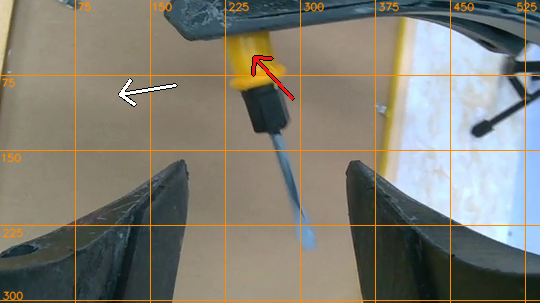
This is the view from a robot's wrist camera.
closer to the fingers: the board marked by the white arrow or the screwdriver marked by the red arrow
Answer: The screwdriver.
